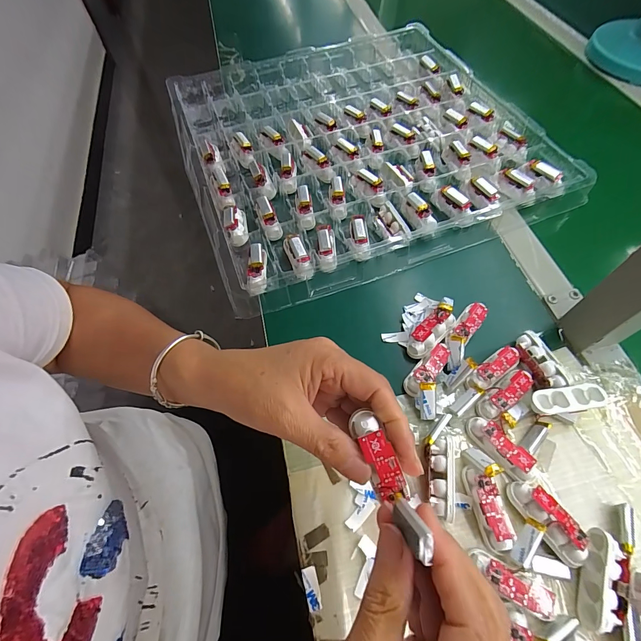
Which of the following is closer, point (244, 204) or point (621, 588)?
point (621, 588)

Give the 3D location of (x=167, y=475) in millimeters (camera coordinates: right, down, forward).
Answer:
(-157, 160, 352)

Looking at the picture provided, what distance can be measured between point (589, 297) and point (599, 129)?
0.680 meters

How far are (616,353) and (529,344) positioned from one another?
8.9cm

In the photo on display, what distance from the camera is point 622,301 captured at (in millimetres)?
282

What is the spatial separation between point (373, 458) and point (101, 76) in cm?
262.7

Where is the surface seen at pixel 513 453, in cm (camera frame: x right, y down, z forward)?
(15.7, 10.8, 27.8)

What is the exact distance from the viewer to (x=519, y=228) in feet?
1.373

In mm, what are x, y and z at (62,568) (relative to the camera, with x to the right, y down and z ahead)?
(-157, 151, 208)

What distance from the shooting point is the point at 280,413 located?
0.645 feet

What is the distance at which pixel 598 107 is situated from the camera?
70.7cm

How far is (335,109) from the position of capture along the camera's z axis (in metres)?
0.528

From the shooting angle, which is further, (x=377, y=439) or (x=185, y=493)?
(x=185, y=493)

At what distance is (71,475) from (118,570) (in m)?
0.076

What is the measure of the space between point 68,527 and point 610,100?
1.046m

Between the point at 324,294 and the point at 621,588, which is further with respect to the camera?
the point at 324,294

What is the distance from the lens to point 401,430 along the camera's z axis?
0.199 metres

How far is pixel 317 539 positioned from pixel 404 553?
13.6 centimetres

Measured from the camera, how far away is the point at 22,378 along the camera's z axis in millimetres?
216

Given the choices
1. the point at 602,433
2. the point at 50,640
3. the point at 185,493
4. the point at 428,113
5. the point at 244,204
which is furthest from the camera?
the point at 428,113

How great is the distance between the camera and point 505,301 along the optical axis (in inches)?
14.95

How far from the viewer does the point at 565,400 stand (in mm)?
292

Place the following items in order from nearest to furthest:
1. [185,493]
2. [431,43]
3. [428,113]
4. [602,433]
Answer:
[602,433]
[185,493]
[428,113]
[431,43]
